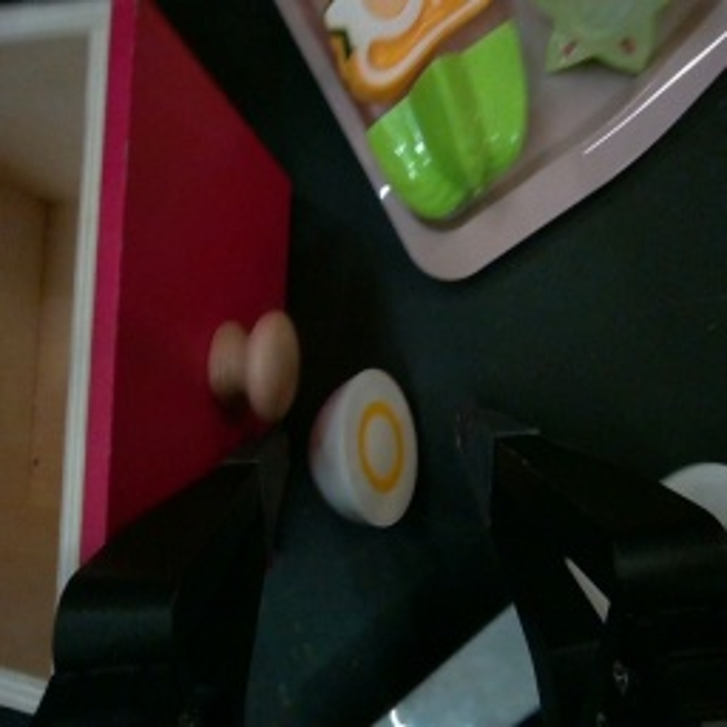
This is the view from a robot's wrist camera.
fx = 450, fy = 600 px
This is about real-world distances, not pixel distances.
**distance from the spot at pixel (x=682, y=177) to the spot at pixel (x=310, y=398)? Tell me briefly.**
Straight line: 15.4 cm.

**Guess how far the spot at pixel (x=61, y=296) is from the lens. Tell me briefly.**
Its depth is about 19.6 cm.

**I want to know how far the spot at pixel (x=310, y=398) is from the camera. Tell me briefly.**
It's 18.9 cm away.

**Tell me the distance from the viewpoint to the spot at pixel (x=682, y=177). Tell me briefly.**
I'd say 15.9 cm.

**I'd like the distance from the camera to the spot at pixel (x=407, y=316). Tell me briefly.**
The spot at pixel (x=407, y=316) sits about 18.1 cm away.

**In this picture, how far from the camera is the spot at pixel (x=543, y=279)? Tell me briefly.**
That's 16.9 cm.

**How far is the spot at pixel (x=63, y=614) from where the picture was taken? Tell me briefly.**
It's about 6.9 cm away.

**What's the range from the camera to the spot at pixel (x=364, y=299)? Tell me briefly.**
I'd say 18.6 cm.

